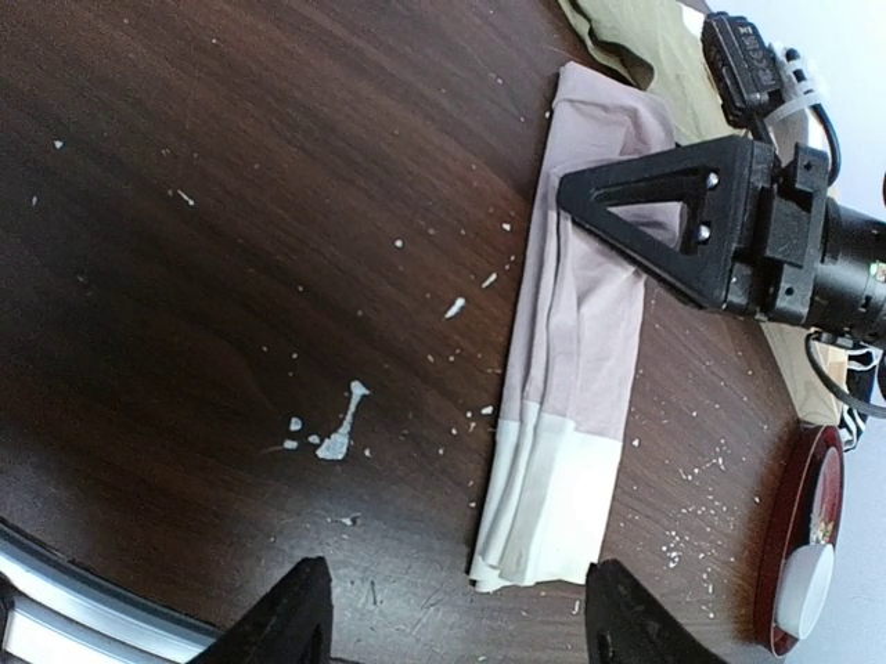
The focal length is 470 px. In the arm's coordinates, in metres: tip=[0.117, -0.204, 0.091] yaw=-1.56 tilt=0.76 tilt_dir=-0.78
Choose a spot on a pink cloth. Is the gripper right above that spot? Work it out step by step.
Pink cloth: at (579, 307)
Spot straight below the gripper: (334, 498)
Error right in the image ≈ 0.110 m
Error up in the image ≈ 0.078 m
Image right, in the arm's axes = (cos(yaw), sin(yaw)) = (cos(-1.56), sin(-1.56)) = (0.011, -1.000)
Image up, in the arm's axes = (-sin(yaw), cos(yaw)) = (1.000, 0.011)
Move = error right × image right + error up × image up = 0.110 × (0.011, -1.000) + 0.078 × (1.000, 0.011) = (0.079, -0.109) m
Target = tip + move = (0.117, -0.204) + (0.079, -0.109) = (0.196, -0.313) m
Length of the move = √(0.079² + (-0.109)²) = 0.135 m
Lined up (within 0.02 m)? 0.135 ≥ 0.02, so no
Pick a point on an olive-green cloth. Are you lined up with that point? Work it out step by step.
Olive-green cloth: at (666, 72)
Spot straight below the gripper: (334, 498)
Error right in the image ≈ 0.254 m
Error up in the image ≈ 0.291 m
Image right, in the arm's axes = (cos(yaw), sin(yaw)) = (cos(-1.56), sin(-1.56)) = (0.011, -1.000)
Image up, in the arm's axes = (-sin(yaw), cos(yaw)) = (1.000, 0.011)
Move = error right × image right + error up × image up = 0.254 × (0.011, -1.000) + 0.291 × (1.000, 0.011) = (0.294, -0.251) m
Target = tip + move = (0.117, -0.204) + (0.294, -0.251) = (0.411, -0.455) m
Length of the move = √(0.294² + (-0.251)²) = 0.387 m
Lined up (within 0.02 m)? 0.387 ≥ 0.02, so no
